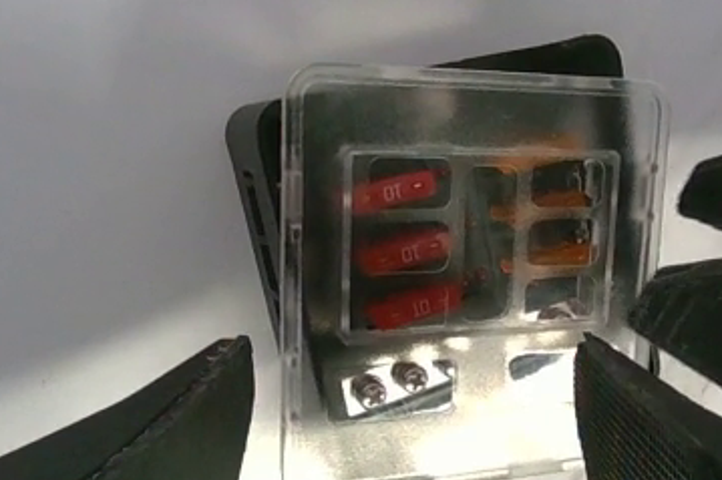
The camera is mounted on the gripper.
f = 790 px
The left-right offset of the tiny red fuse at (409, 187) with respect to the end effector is five millimetres right.
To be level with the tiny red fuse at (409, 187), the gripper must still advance twenty-seven millimetres.
